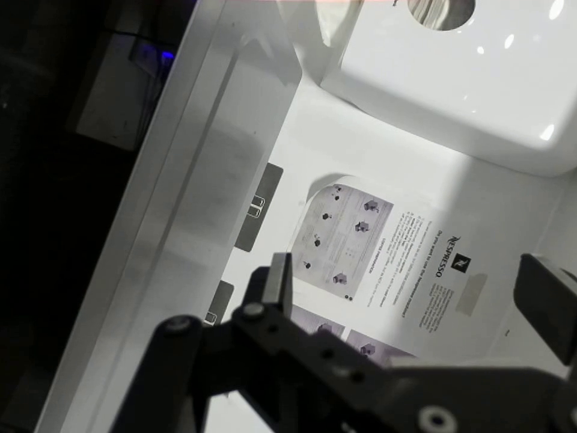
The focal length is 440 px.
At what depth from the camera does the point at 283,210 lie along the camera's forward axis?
699mm

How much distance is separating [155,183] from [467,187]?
548 millimetres

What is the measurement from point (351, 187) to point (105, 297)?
48.1 centimetres

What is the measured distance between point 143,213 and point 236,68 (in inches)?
4.91

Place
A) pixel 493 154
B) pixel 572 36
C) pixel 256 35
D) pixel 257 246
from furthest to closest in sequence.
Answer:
pixel 257 246, pixel 493 154, pixel 572 36, pixel 256 35

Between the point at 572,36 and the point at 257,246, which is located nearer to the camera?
the point at 572,36

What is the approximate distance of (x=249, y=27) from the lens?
0.998 feet

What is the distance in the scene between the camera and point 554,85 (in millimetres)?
515

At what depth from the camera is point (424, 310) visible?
2.273ft

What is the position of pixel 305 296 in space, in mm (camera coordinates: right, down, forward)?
(28, 128, 706)

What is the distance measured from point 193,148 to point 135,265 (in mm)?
83

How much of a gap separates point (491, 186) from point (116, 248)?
1.944ft

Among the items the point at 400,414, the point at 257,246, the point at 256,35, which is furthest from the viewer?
the point at 257,246

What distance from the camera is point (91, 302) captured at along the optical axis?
0.840ft

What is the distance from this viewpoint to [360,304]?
0.70 metres

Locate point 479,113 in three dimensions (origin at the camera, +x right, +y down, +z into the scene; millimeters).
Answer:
(238, -128, 529)

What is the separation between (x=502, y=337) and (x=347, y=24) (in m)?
0.53

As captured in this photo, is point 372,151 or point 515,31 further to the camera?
point 372,151

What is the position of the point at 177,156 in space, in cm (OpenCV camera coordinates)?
(-6.7, -3.6, 27.6)

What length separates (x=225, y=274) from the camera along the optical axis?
0.71 m

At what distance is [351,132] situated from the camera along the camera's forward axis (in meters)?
0.68

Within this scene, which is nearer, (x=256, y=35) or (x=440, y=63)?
(x=256, y=35)

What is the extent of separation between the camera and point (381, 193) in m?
0.69
